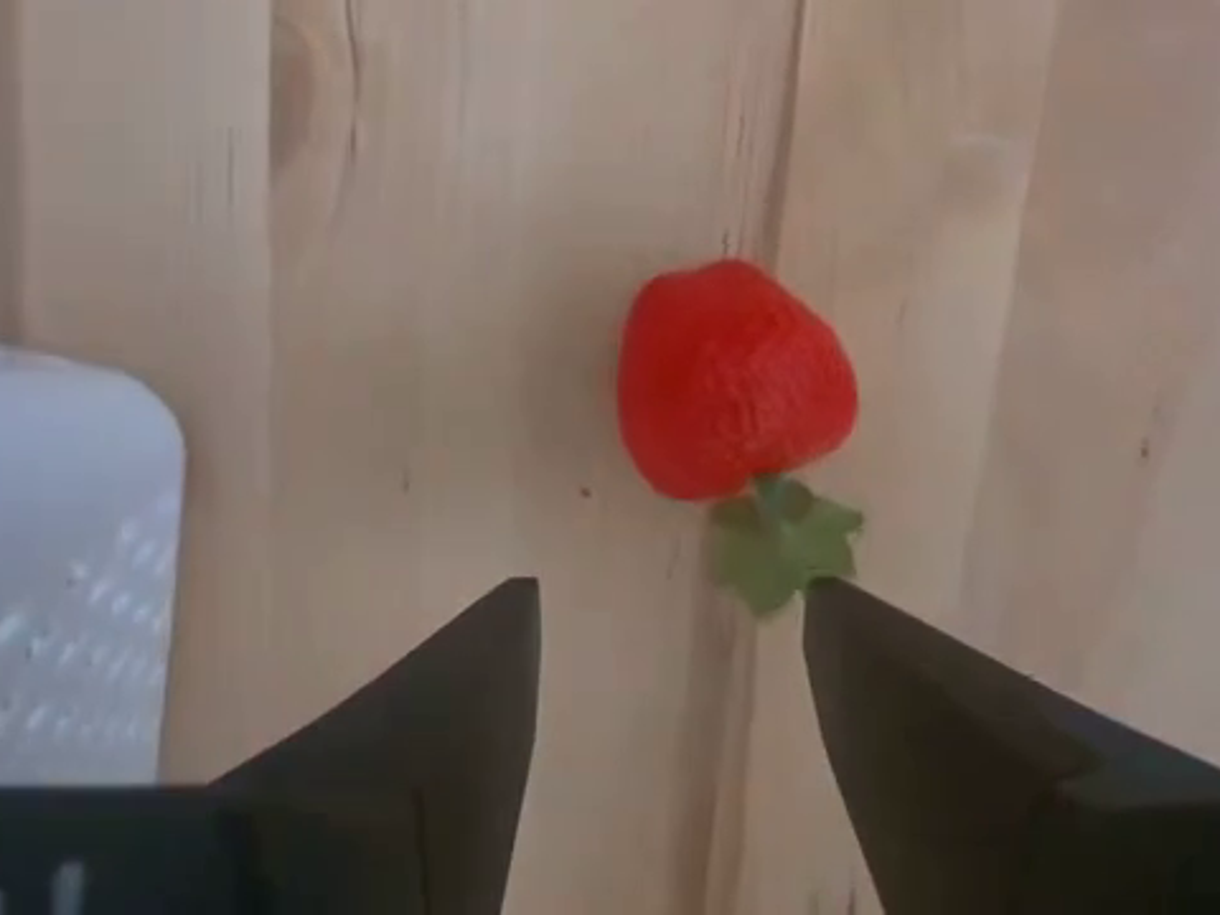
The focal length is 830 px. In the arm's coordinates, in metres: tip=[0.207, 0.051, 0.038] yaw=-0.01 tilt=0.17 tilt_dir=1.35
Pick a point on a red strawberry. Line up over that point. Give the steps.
Red strawberry: pixel (735, 382)
Spot straight below the gripper: (652, 507)
Error right in the image ≈ 0.011 m
Error up in the image ≈ 0.027 m
Image right, in the arm's axes = (cos(yaw), sin(yaw)) = (cos(-0.01), sin(-0.01)) = (1.000, -0.010)
Image up, in the arm's axes = (-sin(yaw), cos(yaw)) = (0.010, 1.000)
Move = error right × image right + error up × image up = 0.011 × (1.000, -0.010) + 0.027 × (0.010, 1.000) = (0.011, 0.027) m
Goal = tip + move = (0.207, 0.051) + (0.011, 0.027) = (0.218, 0.078) m
Distance to move = √(0.011² + 0.027²) = 0.029 m
Lined up to begin with (within 0.02 m)? 0.029 ≥ 0.02, so no
